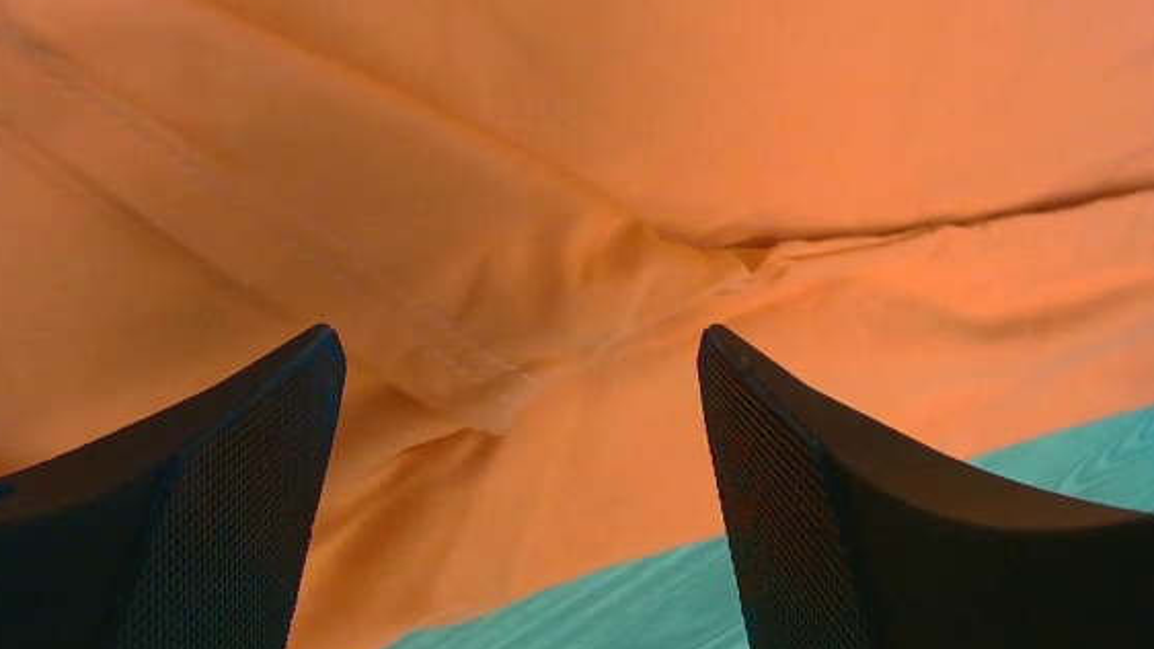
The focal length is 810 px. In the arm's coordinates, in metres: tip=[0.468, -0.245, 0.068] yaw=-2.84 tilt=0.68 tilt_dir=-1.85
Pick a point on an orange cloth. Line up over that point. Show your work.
Orange cloth: pixel (518, 64)
Spot straight below the gripper: (447, 268)
Offset right in the picture ≈ 0.018 m
Offset up in the picture ≈ 0.046 m
Picture right, in the arm's axes = (cos(yaw), sin(yaw)) = (cos(-2.84), sin(-2.84)) = (-0.955, -0.297)
Picture up, in the arm's axes = (-sin(yaw), cos(yaw)) = (0.297, -0.955)
Move = offset right × picture right + offset up × picture up = 0.018 × (-0.955, -0.297) + 0.046 × (0.297, -0.955) = (-0.004, -0.049) m
Target = tip + move = (0.468, -0.245) + (-0.004, -0.049) = (0.464, -0.294) m
Length of the move = √((-0.004)² + (-0.049)²) = 0.049 m
Lined up to begin with (within 0.02 m)? 0.049 ≥ 0.02, so no
